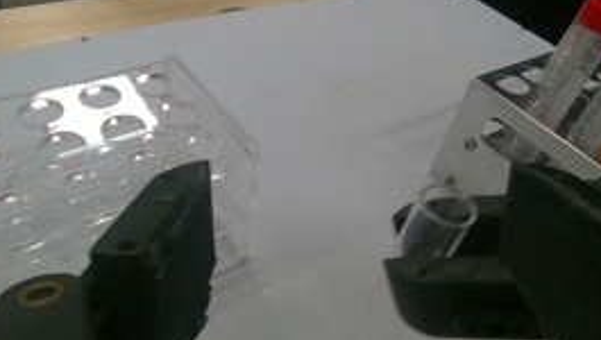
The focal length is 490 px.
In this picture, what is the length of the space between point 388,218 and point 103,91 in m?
0.17

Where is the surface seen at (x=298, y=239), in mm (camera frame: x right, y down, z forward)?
(-1, 37, 263)

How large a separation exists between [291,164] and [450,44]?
235 mm

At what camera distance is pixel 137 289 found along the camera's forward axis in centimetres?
7.3

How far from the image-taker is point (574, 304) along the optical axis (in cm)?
7.8

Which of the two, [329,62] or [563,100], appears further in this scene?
[329,62]

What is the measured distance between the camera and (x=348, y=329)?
8.99 inches

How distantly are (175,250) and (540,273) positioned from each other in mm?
65

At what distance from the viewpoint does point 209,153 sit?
197 mm

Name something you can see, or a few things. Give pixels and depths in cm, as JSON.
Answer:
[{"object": "metal rack", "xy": [511, 132], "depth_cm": 26.2}]

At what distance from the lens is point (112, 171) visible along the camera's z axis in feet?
0.60

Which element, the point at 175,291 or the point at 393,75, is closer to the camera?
the point at 175,291

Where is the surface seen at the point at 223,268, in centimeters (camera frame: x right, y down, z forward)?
(-3.8, 4.9, 24.2)

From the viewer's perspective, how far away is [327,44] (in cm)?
42.0

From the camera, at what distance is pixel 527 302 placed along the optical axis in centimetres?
9.9

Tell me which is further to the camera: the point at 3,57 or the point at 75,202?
the point at 3,57

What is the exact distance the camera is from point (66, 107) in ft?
0.67
